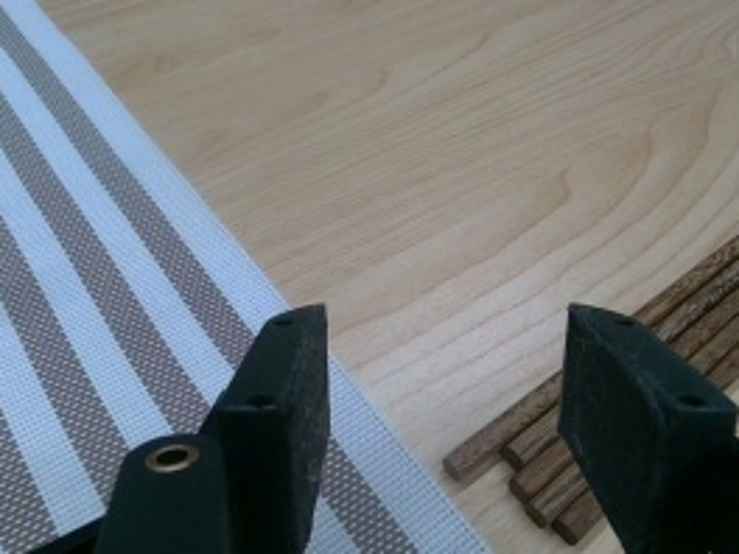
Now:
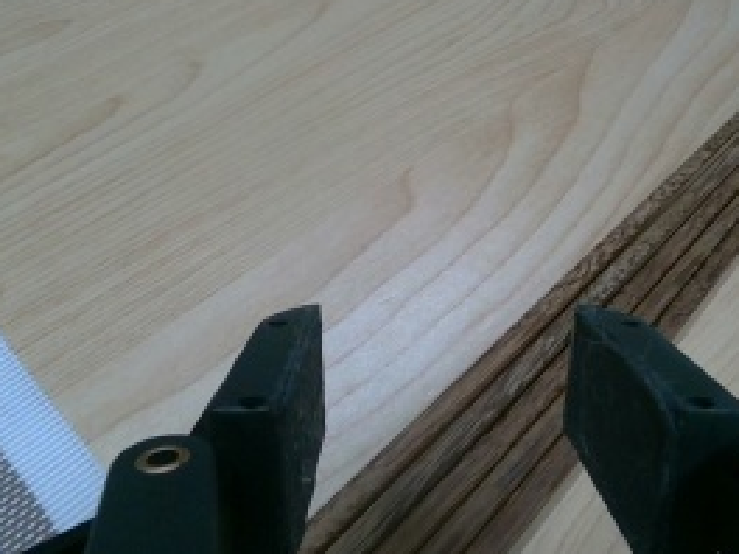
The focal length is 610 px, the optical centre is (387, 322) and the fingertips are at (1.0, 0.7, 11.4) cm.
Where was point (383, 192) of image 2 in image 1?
[547, 183]
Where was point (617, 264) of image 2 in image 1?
out of view
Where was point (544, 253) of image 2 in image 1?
[682, 244]
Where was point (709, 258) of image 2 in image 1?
out of view
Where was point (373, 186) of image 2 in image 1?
[538, 177]
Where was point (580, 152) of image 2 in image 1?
[710, 170]
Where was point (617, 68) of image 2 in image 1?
out of view
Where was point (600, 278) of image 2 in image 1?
[733, 265]
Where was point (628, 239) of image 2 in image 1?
out of view
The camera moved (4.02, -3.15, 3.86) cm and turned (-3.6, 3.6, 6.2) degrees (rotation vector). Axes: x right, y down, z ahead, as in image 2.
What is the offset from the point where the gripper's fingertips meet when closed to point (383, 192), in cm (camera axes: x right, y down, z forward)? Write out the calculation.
In image 1: (547, 183)
Lens distortion: small
With the camera's turn undone = (547, 183) rotated by (3.6, -3.6, -6.2) degrees = (491, 130)
Disparity in x = 491 - 383 = 108 px
Pixels from centre = 491 - 387 = 104 px
Depth = (focal length * move right - pixels from centre * move ahead) / disparity = (610 * 4.02 - 104 * 3.86) / 108 = (2452.2 - 401.44) / 108 = 2050.76 / 108 = 19.0 cm
Right of the camera = (x - centre x) * depth / focal length = (383 - 387) * 19.0 / 610 = -0.1 cm
Down from the camera = (y - centre y) * depth / focal length = (192 - 322) * 19.0 / 610 = -4.0 cm
Offset = (right, down, depth) - fingertips = (-0.1, -4.0, 19.0) - (1.0, 0.7, 11.4) = (-1.1, -4.7, 7.6) cm
Would the fingertips close on that exact spot? no
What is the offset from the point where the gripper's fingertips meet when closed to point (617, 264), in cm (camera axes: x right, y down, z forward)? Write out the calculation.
In image 1: out of view, so can't triangulate
Depth by eye ≈ 17.3 cm
Right of the camera = (x - centre x) * depth / focal length = (617 - 387) * 17.3 / 610 = 6.5 cm
Down from the camera = (y - centre y) * depth / focal length = (264 - 322) * 17.3 / 610 = -1.6 cm
Offset = (right, down, depth) - fingertips = (6.5, -1.6, 17.3) - (1.0, 0.7, 11.4) = (5.5, -2.3, 5.9) cm
Would the fingertips close on that exact spot? no
